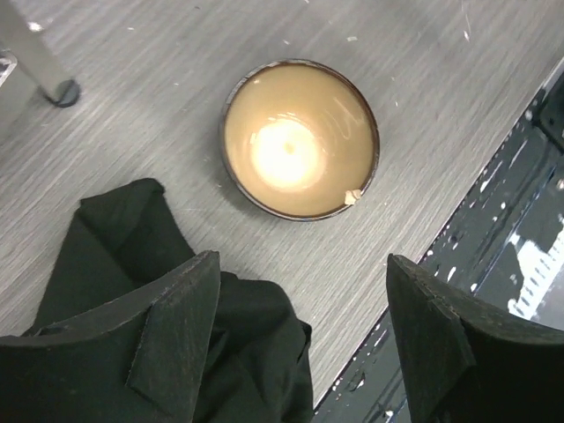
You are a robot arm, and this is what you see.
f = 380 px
Would a 300 millimetres advance of the TCP along its approach vector fall short of the bowl located at (299, 131)? True or false? false
L/R offset to the black cloth located at (125, 246) from the tips? 113 millimetres to the left
How much more forward travel do the fingers need to be level with the black cloth located at (125, 246)? 56 millimetres
